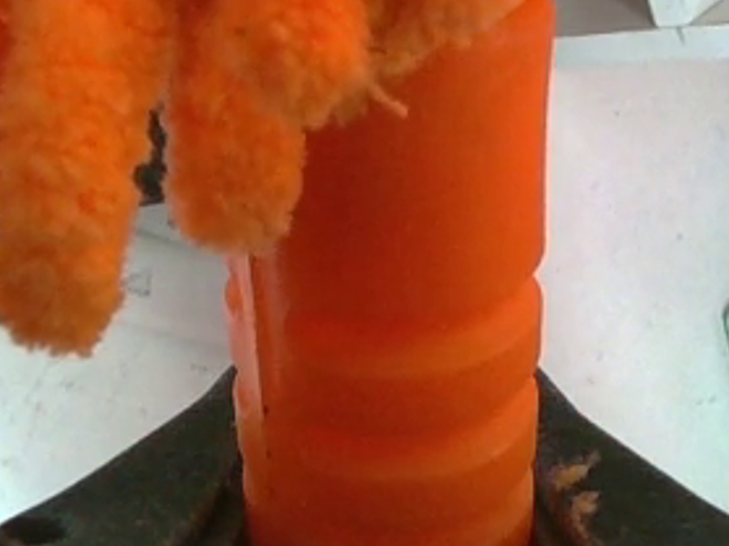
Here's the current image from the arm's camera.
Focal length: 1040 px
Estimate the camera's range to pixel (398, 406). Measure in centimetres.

7.6 cm

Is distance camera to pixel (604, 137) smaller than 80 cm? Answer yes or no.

yes

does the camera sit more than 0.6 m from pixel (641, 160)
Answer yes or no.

no

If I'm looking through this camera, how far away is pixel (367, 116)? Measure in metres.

0.065 m

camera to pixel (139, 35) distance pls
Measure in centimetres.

5.8 cm

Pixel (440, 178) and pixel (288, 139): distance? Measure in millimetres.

13 mm

